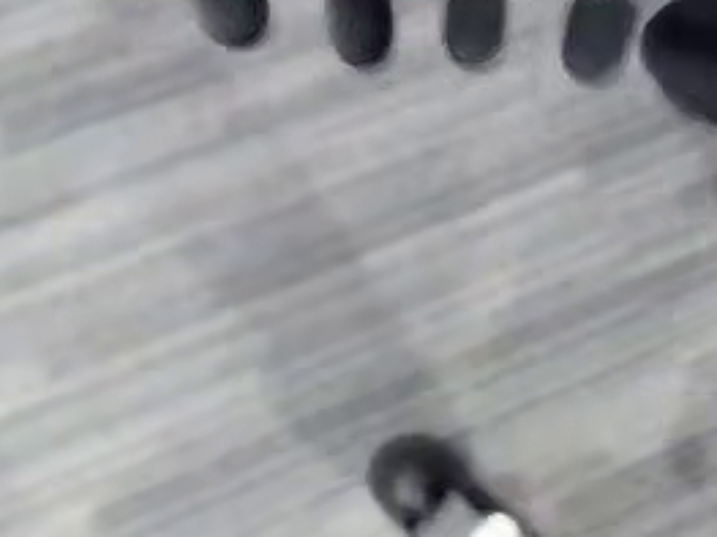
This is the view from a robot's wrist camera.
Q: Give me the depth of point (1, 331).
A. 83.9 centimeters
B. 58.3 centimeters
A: B.
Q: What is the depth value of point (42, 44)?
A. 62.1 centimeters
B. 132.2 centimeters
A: A.
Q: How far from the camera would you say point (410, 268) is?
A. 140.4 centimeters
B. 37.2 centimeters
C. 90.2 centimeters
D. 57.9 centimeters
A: D.
